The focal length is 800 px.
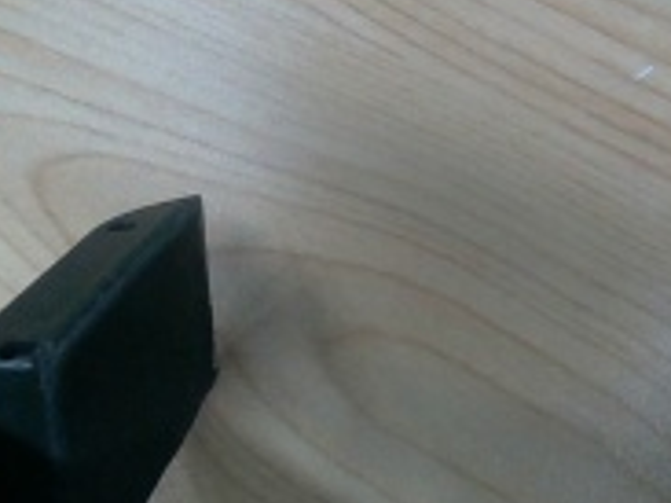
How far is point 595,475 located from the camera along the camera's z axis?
0.308 feet

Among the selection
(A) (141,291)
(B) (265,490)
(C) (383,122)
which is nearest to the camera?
(A) (141,291)

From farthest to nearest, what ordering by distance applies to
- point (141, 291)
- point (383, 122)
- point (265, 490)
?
1. point (383, 122)
2. point (265, 490)
3. point (141, 291)

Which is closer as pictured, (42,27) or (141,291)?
(141,291)

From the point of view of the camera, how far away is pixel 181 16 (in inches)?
5.21

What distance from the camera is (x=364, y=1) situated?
0.425 feet

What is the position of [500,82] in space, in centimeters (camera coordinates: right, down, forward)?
(2.6, -2.6, 12.0)

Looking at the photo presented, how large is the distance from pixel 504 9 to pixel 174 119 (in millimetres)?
55

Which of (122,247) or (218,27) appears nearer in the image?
(122,247)

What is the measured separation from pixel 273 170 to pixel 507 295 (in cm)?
3.8

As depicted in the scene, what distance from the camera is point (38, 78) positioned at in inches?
5.09

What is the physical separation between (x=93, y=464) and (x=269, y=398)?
0.116 feet

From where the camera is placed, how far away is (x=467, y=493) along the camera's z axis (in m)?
0.095

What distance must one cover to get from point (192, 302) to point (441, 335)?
34 millimetres

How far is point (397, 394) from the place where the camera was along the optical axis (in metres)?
0.101

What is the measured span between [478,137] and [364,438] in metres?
0.046

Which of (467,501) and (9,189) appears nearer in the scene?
(467,501)

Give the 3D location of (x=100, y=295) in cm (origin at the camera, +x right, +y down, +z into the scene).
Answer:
(-2.0, 0.4, 7.1)

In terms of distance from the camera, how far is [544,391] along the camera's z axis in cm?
9.9

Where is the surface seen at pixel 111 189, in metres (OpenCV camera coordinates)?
(-0.032, -0.009, 0.119)

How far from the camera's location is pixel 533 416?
9.8 centimetres

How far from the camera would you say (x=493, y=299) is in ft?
0.344
